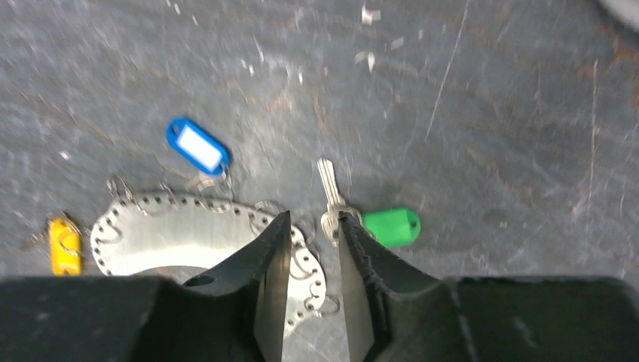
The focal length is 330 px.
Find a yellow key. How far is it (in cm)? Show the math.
Location: (65, 239)
Opposite edges: (51, 246), (81, 245)
Apparent size = √((81 − 51)² + (246 − 245)²) = 30 px
True size ≈ 2.3 cm
Depth = focal length × true size / apparent size = 330 × 2.3 / 30 = 25.3 cm
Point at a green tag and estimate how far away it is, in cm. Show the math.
Location: (393, 224)
Opposite edges: (389, 210), (395, 246)
Apparent size = √((395 − 389)² + (246 − 210)²) = 36 px
True size ≈ 2.2 cm
Depth = focal length × true size / apparent size = 330 × 2.2 / 36 = 20.2 cm
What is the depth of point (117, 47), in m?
0.211
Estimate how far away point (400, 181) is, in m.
0.195
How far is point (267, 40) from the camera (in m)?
0.195
